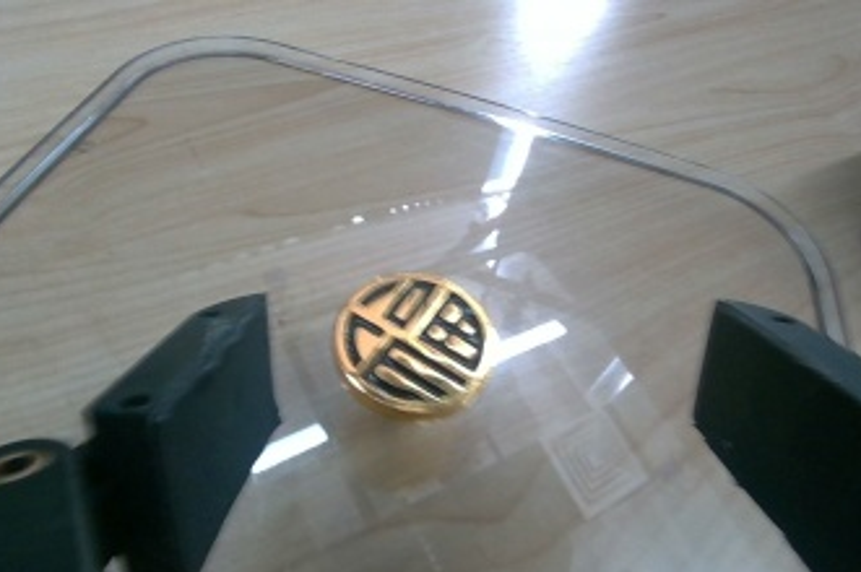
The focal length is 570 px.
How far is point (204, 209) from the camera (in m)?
0.17
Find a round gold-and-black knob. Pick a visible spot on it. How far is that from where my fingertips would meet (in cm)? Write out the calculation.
Where the fingertips would meet: pixel (485, 344), depth ≈ 11.2 cm
Round gold-and-black knob: pixel (412, 344), depth ≈ 11.3 cm
Forward = object depth - fingertip depth = 11.3 - 11.2 = 0.1 cm
Right of the fingertips ≈ -1.5 cm
Down from the fingertips ≈ 0.0 cm
Total distance = √(forward² + right² + down²) = √(0.1² + (-1.5)² + 0.0²) = 1.5 cm
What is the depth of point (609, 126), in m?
0.22
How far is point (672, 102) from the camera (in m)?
0.23
